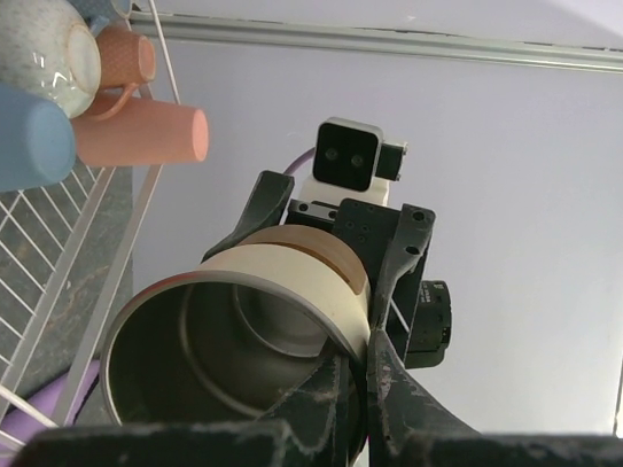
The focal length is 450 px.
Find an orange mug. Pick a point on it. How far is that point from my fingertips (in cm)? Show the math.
Where the fingertips would meet: pixel (359, 332), depth: about 14.9 cm
Orange mug: pixel (150, 132), depth: about 49.0 cm
Ahead = object depth - fingertip depth = 49.0 - 14.9 = 34.1 cm
Right of the fingertips: about -23.5 cm
Down from the fingertips: about -17.6 cm
Total distance = sqrt(ahead^2 + right^2 + down^2) = sqrt(34.1^2 + (-23.5)^2 + (-17.6)^2) = 45.0 cm
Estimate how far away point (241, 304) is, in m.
0.170
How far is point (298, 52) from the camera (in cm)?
77.3
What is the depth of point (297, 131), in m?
0.791
